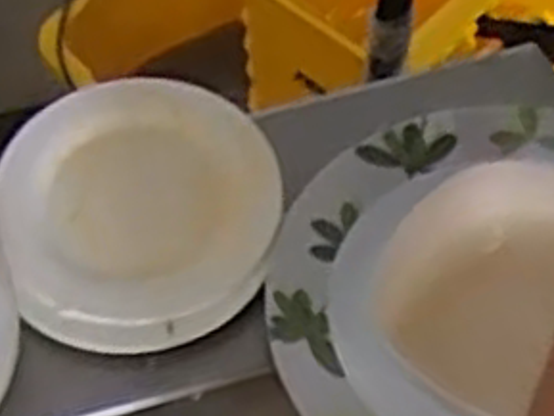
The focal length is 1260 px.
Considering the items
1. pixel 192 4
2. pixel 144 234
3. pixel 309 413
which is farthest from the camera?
pixel 192 4

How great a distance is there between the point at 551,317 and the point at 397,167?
0.109 meters

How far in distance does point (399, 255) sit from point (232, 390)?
0.338ft

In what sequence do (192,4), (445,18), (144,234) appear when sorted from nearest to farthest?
(144,234), (445,18), (192,4)

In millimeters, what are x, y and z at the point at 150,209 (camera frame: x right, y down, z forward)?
(-65, 1, 646)

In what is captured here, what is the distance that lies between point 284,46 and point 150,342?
2.101 feet

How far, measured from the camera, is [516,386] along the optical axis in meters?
0.601

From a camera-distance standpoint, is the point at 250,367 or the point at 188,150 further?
the point at 188,150

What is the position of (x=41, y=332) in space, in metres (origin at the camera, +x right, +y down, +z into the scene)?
(-0.113, 0.060, 0.603)

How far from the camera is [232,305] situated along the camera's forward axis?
61.5 cm

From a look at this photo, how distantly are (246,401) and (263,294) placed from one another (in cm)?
5.4

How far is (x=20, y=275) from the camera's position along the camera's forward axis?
0.607m

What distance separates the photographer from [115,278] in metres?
0.618

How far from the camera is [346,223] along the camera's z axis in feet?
2.116

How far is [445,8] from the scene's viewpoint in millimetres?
1173

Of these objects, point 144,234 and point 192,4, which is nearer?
point 144,234

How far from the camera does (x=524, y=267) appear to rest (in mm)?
618

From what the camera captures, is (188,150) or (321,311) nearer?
(321,311)

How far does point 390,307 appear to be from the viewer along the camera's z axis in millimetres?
595

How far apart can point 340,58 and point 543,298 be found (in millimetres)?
635

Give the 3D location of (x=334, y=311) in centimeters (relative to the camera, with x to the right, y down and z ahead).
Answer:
(2.7, 4.9, 60.8)

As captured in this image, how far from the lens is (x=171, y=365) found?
60.1 centimetres

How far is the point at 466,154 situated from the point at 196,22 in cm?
94.9
